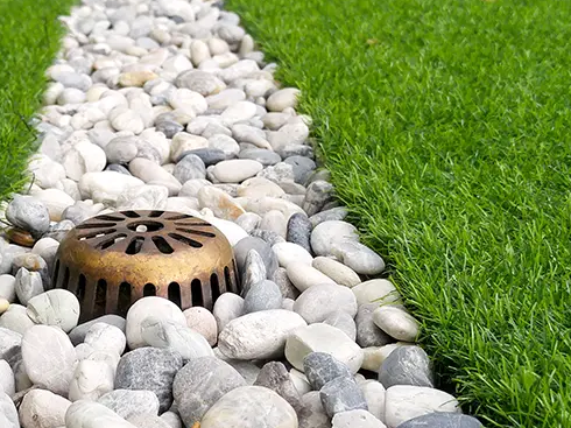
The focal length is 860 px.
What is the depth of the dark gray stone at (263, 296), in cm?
74.9
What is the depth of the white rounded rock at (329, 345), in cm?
67.8
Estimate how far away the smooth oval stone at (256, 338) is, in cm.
69.7
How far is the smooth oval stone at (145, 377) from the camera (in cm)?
65.9
